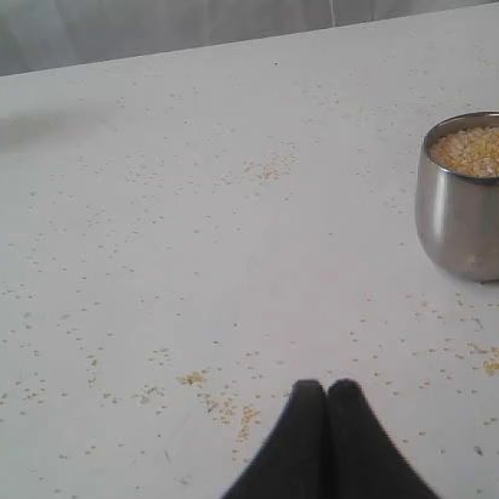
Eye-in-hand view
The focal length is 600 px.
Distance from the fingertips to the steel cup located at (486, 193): 200 mm.
